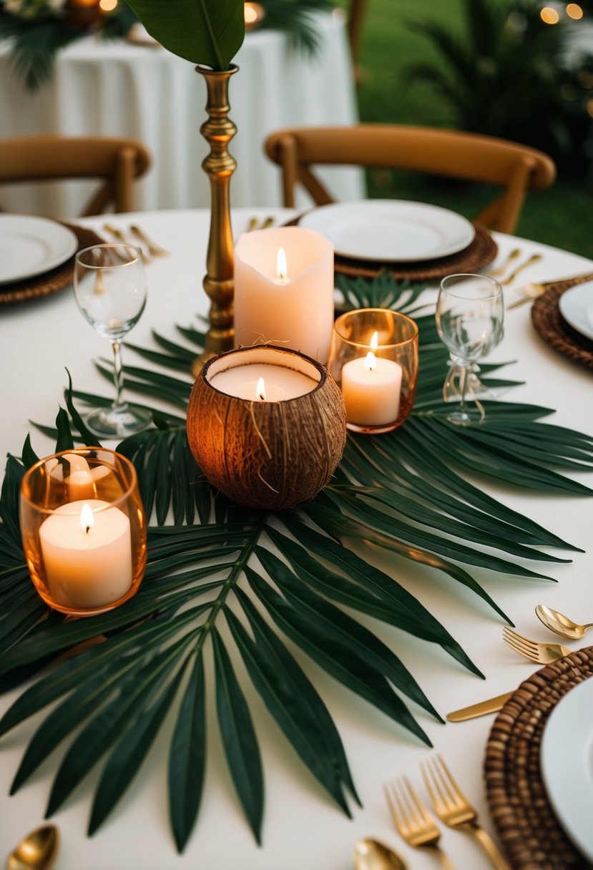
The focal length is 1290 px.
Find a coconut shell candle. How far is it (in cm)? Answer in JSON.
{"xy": [267, 426], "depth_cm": 101.7}
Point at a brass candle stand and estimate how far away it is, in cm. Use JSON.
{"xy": [217, 217], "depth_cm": 122.2}
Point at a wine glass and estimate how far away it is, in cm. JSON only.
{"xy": [112, 321], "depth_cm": 121.8}
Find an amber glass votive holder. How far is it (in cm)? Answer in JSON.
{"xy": [84, 531], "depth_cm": 96.5}
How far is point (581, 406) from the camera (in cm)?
126.7
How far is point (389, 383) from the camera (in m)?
1.172
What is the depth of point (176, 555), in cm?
104.4
